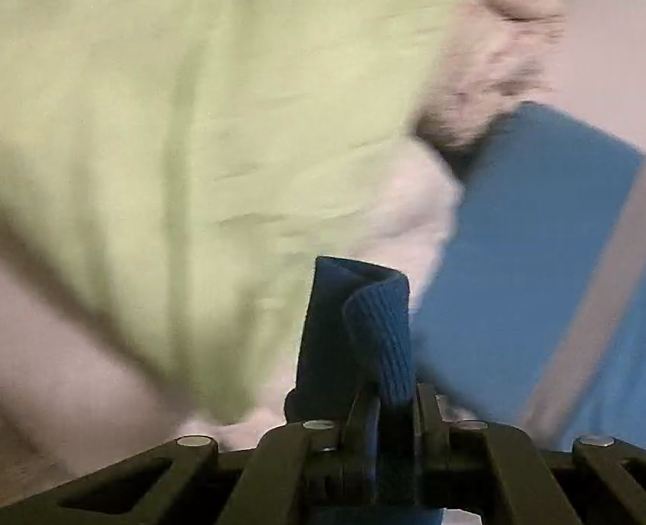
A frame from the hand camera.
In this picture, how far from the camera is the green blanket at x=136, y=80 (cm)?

24.4 centimetres

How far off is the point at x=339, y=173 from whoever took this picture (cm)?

27.4 centimetres

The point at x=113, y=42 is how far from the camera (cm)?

24.6 centimetres

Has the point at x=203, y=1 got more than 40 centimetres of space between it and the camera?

no

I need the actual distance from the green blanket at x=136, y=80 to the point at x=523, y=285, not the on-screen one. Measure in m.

0.384 metres

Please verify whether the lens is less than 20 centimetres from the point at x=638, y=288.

no

